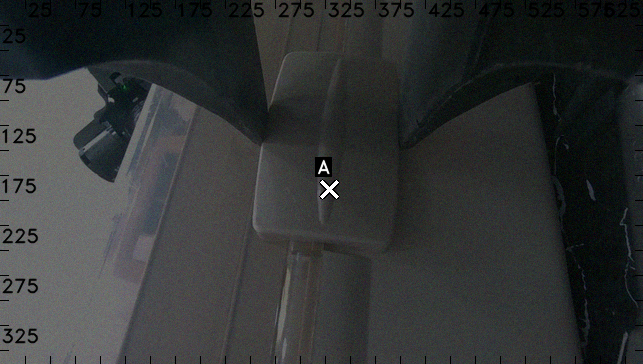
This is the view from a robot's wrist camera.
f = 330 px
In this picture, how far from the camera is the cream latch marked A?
Around 127 millimeters

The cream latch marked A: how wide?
Around 55 millimeters

